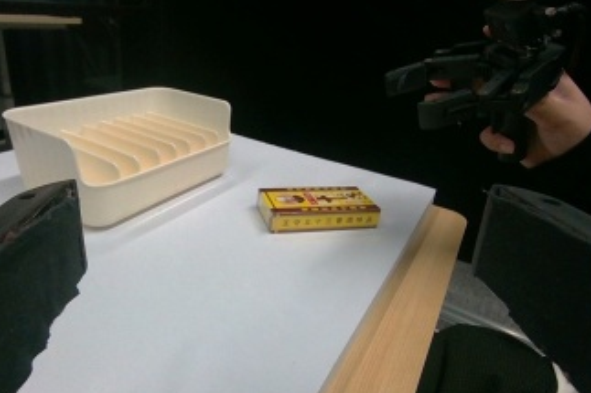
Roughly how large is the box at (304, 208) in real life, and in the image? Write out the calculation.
Actual size: about 12.7 cm
Opposite edges: (260, 211), (377, 205)
Size in the image = sqrt((377 - 260)^2 + (211 - 205)^2) = 117 px
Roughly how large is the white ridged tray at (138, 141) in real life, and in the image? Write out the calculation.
Actual size: about 23.4 cm
Opposite edges: (20, 173), (230, 141)
Size in the image = sqrt((230 - 20)^2 + (173 - 141)^2) = 212 px
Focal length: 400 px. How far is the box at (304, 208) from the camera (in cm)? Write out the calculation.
Depth = focal length * actual size / size in the image = 400 * 12.7 / 117 = 43.4 cm
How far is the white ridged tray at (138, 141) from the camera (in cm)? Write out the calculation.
Depth = focal length * actual size / size in the image = 400 * 23.4 / 212 = 44.2 cm
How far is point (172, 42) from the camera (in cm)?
159.8
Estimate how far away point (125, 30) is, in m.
1.603
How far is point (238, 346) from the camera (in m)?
0.266
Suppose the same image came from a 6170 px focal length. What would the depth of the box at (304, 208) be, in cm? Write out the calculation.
Depth = focal length * actual size / size in the image = 6170 * 12.7 / 117 = 669.7 cm
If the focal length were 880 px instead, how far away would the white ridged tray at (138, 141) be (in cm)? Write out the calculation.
Depth = focal length * actual size / size in the image = 880 * 23.4 / 212 = 97.1 cm
